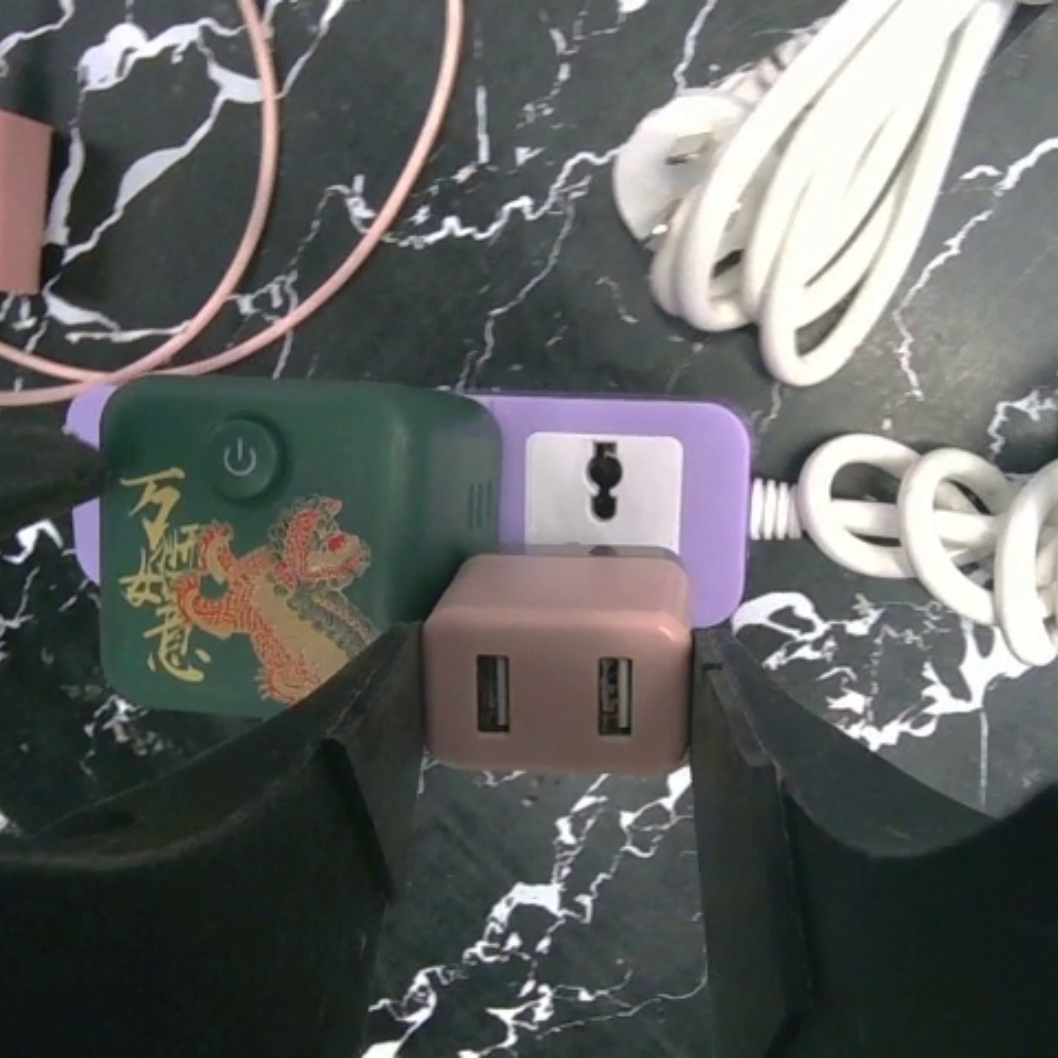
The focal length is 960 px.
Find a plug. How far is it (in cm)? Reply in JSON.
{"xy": [298, 505], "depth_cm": 15.1}
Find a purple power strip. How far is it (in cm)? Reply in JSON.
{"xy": [706, 428], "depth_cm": 19.5}
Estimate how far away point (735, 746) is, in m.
0.10
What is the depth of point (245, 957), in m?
0.07
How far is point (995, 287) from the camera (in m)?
0.21
